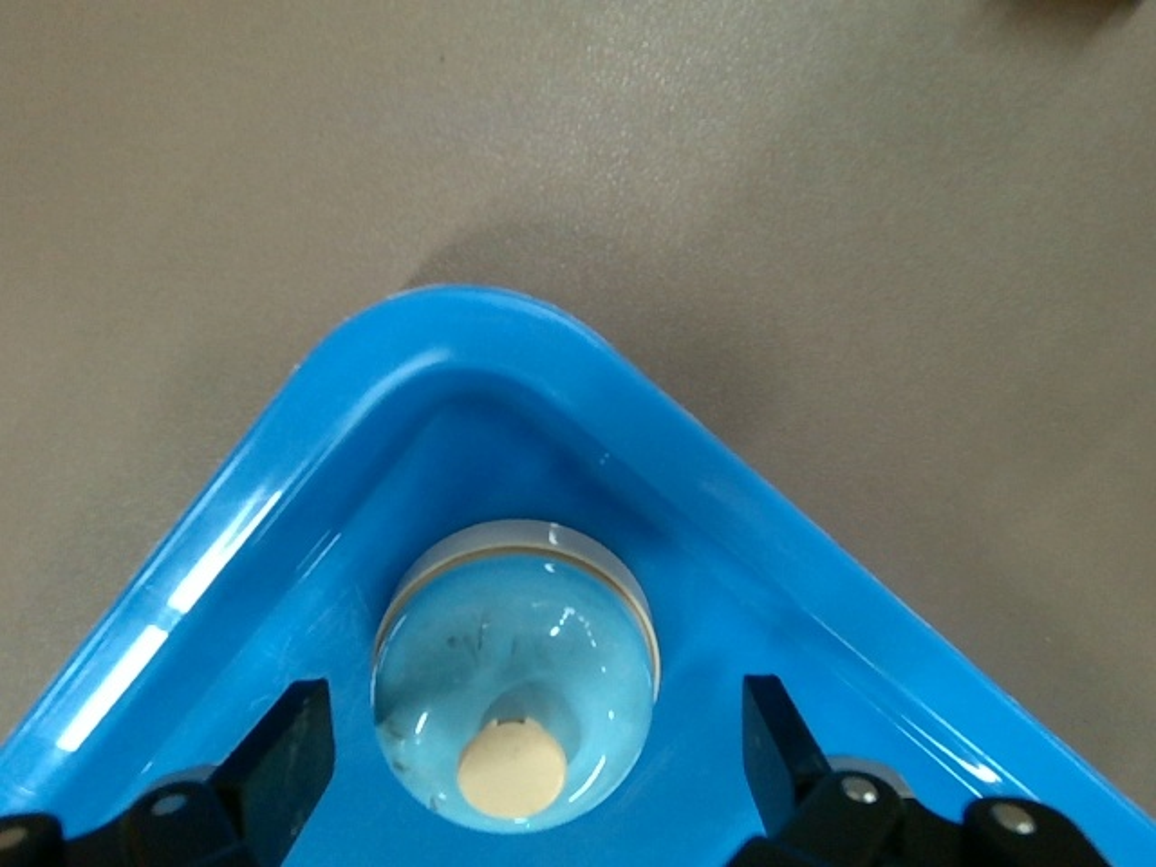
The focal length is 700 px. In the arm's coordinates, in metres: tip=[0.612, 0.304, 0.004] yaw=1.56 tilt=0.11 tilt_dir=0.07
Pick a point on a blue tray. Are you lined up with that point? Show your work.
Blue tray: pixel (544, 371)
Going straight down, the gripper lands at: (536, 690)
Error right in the image ≈ 0.005 m
Error up in the image ≈ 0.078 m
Image right, in the arm's axes = (cos(yaw), sin(yaw)) = (cos(1.56), sin(1.56)) = (0.011, 1.000)
Image up, in the arm's axes = (-sin(yaw), cos(yaw)) = (-1.000, 0.011)
Move = error right * image right + error up * image up = 0.005 * (0.011, 1.000) + 0.078 * (-1.000, 0.011) = (-0.078, 0.006) m
Target = tip + move = (0.612, 0.304) + (-0.078, 0.006) = (0.534, 0.310) m
Length of the move = sqrt((-0.078)^2 + 0.006^2) = 0.078 m
Lined up (within 0.02 m)? 0.078 >= 0.02, so no
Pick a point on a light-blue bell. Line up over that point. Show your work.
Light-blue bell: pixel (515, 694)
Going straight down, the gripper lands at: (536, 690)
Error right in the image ≈ -0.001 m
Error up in the image ≈ 0.019 m
Image right, in the arm's axes = (cos(yaw), sin(yaw)) = (cos(1.56), sin(1.56)) = (0.011, 1.000)
Image up, in the arm's axes = (-sin(yaw), cos(yaw)) = (-1.000, 0.011)
Move = error right * image right + error up * image up = -0.001 * (0.011, 1.000) + 0.019 * (-1.000, 0.011) = (-0.019, -0.001) m
Target = tip + move = (0.612, 0.304) + (-0.019, -0.001) = (0.593, 0.303) m
Length of the move = sqrt((-0.019)^2 + (-0.001)^2) = 0.019 m
Lined up before the move (within 0.02 m)? 0.019 < 0.02, so yes
